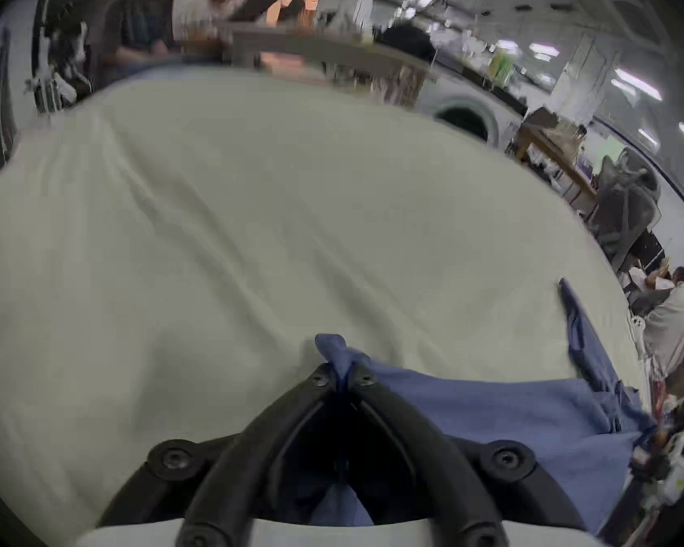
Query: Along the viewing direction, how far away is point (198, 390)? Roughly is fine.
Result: 10 cm
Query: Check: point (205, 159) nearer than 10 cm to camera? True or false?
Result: false
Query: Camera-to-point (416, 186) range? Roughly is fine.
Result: 30 cm
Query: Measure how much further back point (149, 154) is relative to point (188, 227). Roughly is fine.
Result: 3 cm
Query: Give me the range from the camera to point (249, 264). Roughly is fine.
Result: 16 cm
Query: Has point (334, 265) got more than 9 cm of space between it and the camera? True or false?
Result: true
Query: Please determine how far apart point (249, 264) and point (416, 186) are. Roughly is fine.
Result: 25 cm
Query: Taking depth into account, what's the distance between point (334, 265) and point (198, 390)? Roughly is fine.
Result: 13 cm
